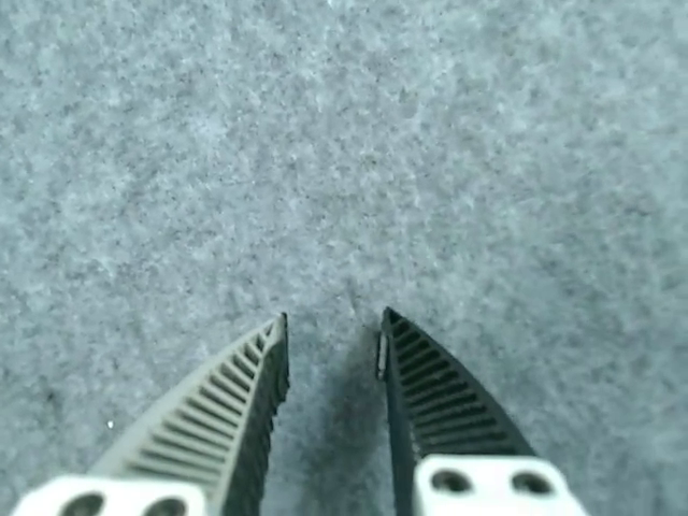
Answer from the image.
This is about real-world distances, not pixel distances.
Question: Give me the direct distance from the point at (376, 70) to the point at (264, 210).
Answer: Roughly 0.052 m in a straight line.

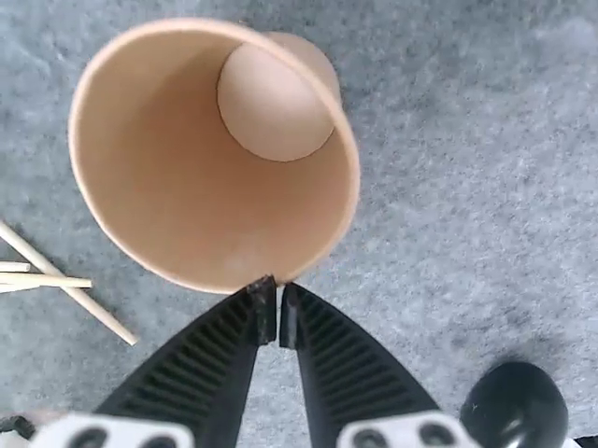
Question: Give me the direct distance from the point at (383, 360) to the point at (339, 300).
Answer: Roughly 0.131 m in a straight line.

